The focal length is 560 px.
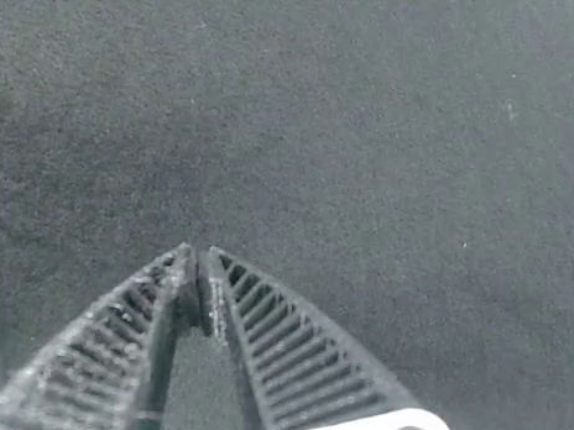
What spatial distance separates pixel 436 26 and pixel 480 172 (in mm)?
89

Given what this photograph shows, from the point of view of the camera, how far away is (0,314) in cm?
18.5

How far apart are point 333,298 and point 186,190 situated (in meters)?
0.072

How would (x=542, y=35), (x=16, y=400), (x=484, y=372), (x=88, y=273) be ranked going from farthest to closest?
(x=542, y=35) > (x=484, y=372) > (x=88, y=273) > (x=16, y=400)

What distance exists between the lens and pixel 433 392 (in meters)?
0.221

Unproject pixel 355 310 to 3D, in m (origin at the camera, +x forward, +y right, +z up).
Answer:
(0.225, 0.027, -0.037)

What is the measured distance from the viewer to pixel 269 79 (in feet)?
0.852

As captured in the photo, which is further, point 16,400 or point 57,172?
point 57,172

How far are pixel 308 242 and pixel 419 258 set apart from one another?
4.9 centimetres

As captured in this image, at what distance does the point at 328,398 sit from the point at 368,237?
0.152 metres

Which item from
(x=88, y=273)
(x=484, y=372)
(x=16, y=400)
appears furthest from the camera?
(x=484, y=372)

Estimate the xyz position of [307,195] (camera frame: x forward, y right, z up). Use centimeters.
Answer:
(24.0, 0.9, 0.8)

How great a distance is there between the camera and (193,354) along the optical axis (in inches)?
7.81

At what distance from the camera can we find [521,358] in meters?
0.240

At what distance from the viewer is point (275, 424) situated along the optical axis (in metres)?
0.088

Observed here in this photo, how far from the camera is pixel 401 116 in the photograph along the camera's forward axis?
274mm

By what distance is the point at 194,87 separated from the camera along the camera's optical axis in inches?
9.67

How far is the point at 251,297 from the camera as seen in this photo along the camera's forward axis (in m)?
0.115

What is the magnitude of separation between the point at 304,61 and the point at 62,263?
14.8cm

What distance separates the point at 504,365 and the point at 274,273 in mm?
99

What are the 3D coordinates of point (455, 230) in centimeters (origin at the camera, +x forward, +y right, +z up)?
(25.6, 7.4, -0.7)

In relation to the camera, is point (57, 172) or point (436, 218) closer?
point (57, 172)

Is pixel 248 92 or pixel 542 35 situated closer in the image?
pixel 248 92
